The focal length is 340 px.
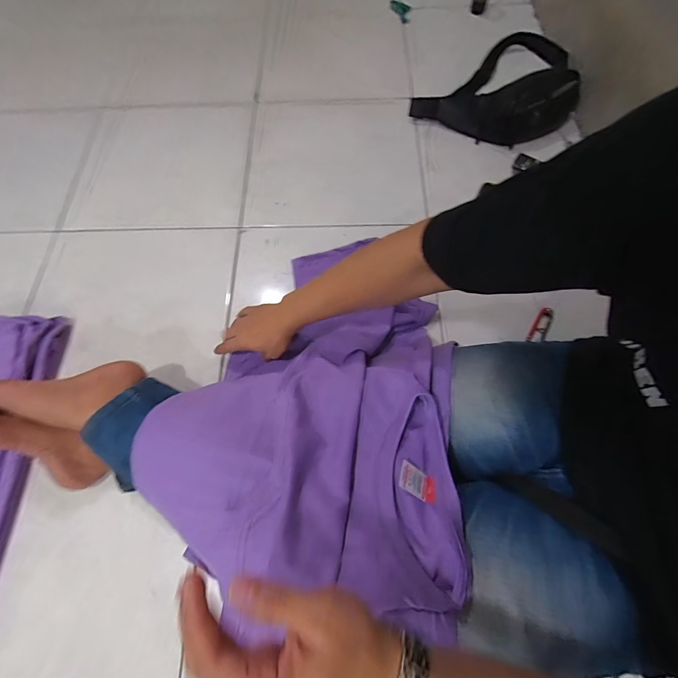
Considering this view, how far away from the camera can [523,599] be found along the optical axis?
0.327m

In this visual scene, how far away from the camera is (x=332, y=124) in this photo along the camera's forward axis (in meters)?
0.864

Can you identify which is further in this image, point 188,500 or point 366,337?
point 366,337

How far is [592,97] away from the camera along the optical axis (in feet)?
2.306

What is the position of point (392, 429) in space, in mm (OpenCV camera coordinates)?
(63, 106, 405)

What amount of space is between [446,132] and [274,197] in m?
0.420

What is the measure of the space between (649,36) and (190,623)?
41.53 inches

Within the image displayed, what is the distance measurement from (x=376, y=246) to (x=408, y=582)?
0.348 meters

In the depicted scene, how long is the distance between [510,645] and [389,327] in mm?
414

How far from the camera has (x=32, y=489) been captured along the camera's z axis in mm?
530

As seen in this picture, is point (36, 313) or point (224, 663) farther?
point (36, 313)

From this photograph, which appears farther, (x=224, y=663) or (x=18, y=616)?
(x=18, y=616)

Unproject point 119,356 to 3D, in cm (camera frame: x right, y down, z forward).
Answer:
(-39.9, 3.1, 62.4)

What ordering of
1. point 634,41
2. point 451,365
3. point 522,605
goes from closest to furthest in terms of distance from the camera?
point 522,605 < point 451,365 < point 634,41

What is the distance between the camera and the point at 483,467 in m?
0.431

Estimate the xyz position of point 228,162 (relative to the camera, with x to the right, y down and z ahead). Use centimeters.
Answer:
(-25.0, -39.8, 77.7)

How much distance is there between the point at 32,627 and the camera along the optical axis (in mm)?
475

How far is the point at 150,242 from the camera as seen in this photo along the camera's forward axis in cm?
69.6

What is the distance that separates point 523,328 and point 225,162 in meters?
0.718

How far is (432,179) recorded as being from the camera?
757 mm

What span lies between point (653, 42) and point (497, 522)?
34.62 inches

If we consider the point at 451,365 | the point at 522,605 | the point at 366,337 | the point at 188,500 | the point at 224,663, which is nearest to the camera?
the point at 224,663

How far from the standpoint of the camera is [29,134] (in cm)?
87.4
